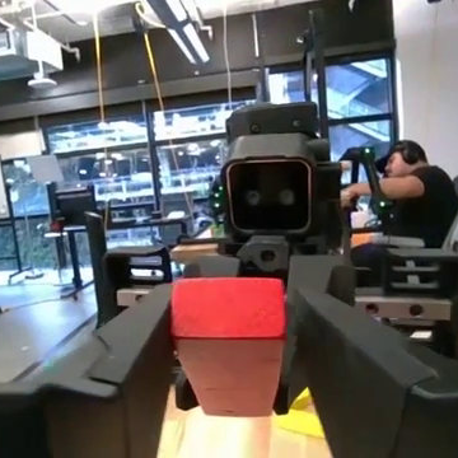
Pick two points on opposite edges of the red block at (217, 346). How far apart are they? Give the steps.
Actual span ≈ 2.4 cm
Edges: (176, 346), (283, 346)
Span in the image = 283 − 176 = 107 px
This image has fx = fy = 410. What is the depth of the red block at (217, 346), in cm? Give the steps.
Depth = focal length × actual span ÷ span in the image = 410 × 2.4 ÷ 107 = 9.2 cm
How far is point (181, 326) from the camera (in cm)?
9.0
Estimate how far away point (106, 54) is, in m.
4.42
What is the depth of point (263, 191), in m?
0.22
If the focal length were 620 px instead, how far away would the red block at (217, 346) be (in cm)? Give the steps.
Depth = focal length × actual span ÷ span in the image = 620 × 2.4 ÷ 107 = 13.9 cm
